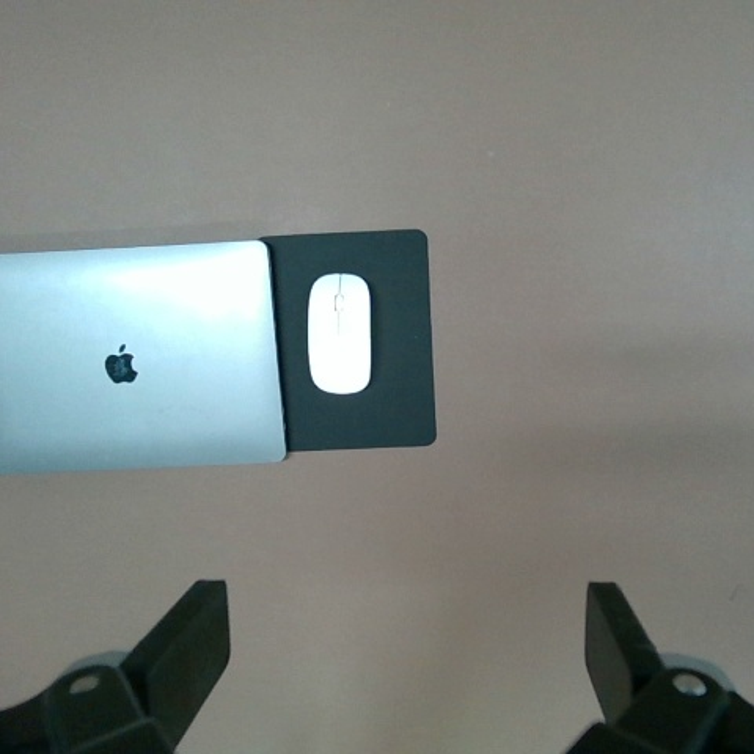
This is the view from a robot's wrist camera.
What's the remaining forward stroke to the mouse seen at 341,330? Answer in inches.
16.3 in
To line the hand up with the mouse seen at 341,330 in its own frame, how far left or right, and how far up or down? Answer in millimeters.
left 87 mm, then up 76 mm
